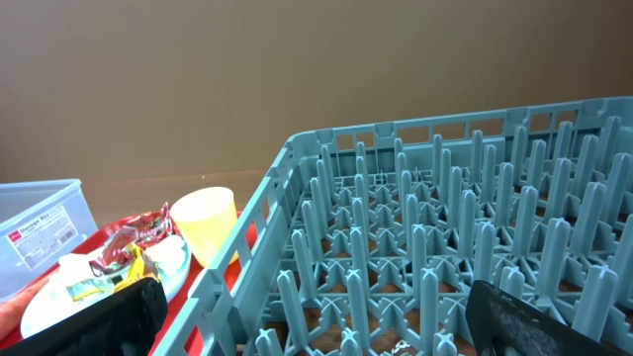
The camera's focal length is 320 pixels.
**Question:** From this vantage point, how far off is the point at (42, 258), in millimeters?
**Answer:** 452 millimeters.

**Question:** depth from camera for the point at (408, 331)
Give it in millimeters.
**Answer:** The point at (408, 331) sits about 267 millimeters away.

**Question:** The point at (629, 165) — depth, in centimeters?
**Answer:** Its depth is about 32.6 centimeters.

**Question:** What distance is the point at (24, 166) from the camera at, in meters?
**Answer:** Looks like 0.806 meters.

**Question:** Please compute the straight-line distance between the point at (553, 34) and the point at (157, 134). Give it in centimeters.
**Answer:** Close to 76.0 centimeters.

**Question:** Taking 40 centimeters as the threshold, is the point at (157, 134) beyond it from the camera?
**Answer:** yes

